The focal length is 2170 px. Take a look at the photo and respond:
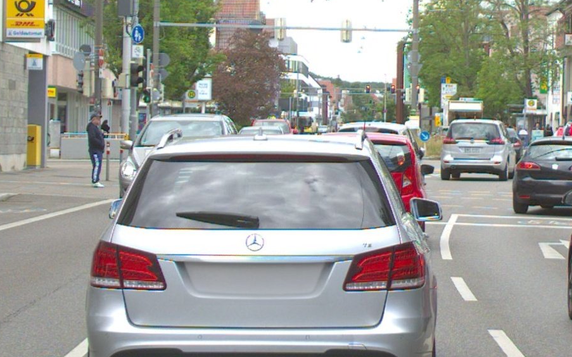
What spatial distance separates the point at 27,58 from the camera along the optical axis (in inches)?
2289

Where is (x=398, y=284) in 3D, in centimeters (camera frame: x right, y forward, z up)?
(54, 1049, -51)

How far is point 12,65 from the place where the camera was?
185ft

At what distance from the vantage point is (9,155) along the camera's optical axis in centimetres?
5575

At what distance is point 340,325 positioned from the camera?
1026cm

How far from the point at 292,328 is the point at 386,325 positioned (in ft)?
1.45

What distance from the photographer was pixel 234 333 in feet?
33.7

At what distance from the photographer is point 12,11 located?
5540cm

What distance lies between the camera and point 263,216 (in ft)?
33.8

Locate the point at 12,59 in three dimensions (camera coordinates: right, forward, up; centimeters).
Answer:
(-707, 5633, 306)

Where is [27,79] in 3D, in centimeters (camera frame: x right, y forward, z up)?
(-691, 5813, 263)

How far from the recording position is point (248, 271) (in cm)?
1026

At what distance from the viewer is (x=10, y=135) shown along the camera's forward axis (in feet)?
182
